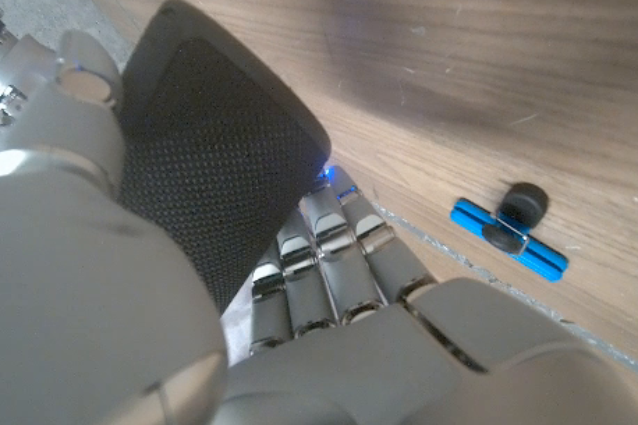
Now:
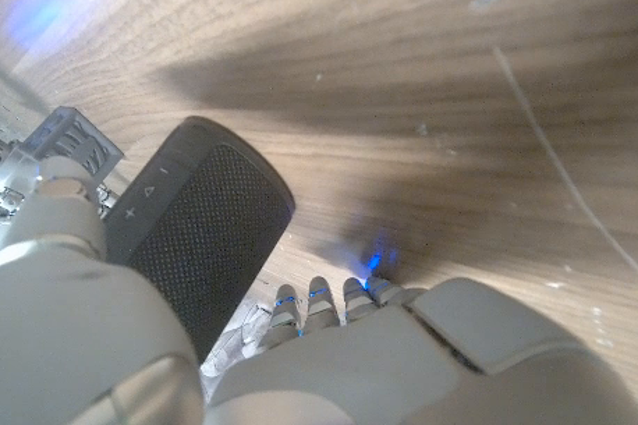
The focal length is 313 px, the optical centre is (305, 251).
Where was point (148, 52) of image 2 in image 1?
out of view
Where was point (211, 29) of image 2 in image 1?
out of view
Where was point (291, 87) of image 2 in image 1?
out of view
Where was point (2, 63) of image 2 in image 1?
out of view
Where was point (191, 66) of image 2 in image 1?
out of view
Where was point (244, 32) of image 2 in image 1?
out of view
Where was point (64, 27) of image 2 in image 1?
out of view
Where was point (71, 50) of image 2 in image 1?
out of view
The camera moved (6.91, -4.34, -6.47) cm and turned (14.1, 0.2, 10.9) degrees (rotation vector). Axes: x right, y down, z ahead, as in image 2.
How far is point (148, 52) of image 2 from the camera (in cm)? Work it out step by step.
Match in image 1: out of view, so can't triangulate
Depth by eye ~ 13.8 cm
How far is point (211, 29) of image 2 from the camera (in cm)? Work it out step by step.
Match in image 1: out of view, so can't triangulate
Depth by eye ~ 10.4 cm
